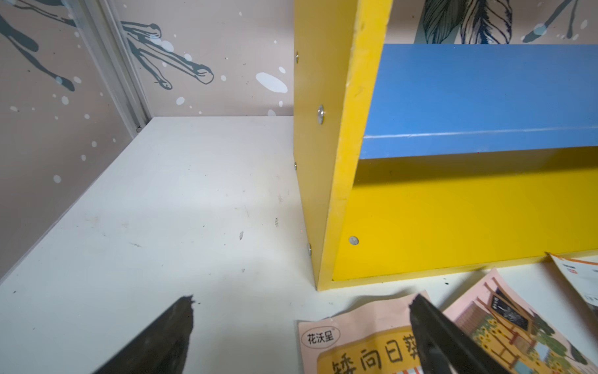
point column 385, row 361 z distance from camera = 0.156 m.
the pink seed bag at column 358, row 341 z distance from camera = 0.165 m.
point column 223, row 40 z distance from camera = 0.394 m.
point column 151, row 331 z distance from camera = 0.076 m.
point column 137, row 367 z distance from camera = 0.067 m.
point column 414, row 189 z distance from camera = 0.276 m.
